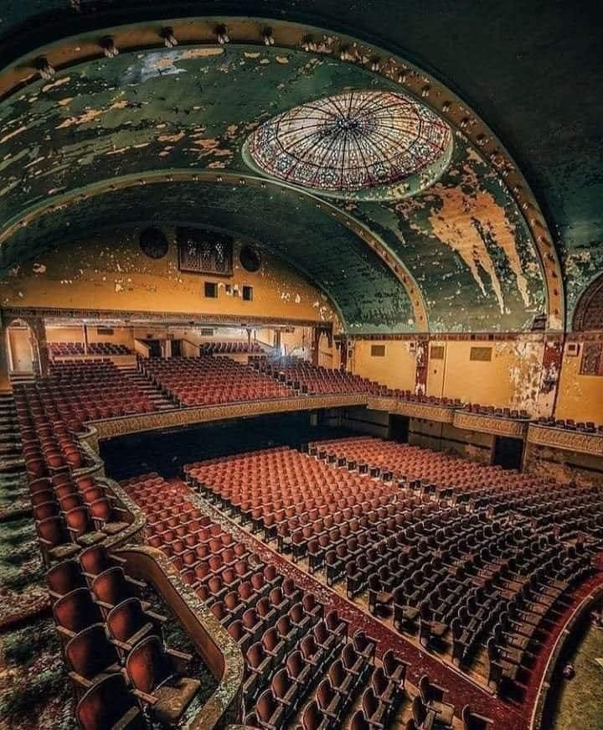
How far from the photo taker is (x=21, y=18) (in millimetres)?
3078

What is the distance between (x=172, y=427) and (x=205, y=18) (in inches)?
370

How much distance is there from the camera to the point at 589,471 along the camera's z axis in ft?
35.0

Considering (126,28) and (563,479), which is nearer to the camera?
(126,28)

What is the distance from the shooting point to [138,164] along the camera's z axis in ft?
26.1

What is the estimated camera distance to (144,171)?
8.41 metres

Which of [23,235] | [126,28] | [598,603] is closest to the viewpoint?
[126,28]

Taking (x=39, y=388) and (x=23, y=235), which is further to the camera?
(x=39, y=388)

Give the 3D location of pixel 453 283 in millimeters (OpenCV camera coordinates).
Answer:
(5379, -2875, 12672)

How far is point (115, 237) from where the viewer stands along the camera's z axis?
12.0m

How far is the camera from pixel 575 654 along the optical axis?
5.31 meters

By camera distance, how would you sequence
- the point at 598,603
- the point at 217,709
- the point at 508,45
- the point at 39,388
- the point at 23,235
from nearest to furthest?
the point at 217,709, the point at 508,45, the point at 598,603, the point at 23,235, the point at 39,388

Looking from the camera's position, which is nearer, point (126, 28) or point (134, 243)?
point (126, 28)

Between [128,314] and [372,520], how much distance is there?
10119 mm

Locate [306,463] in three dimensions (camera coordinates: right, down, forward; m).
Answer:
(0.18, 3.31, 11.98)

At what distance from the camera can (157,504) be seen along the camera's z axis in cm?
773

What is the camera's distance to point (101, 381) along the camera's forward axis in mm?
12133

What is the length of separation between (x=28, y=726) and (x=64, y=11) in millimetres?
5276

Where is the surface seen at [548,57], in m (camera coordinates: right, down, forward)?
(3.56, -4.43, 5.16)

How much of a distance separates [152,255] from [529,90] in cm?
1140

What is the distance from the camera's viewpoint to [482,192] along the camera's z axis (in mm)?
8898

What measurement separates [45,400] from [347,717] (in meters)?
9.81

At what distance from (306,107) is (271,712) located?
32.2 feet
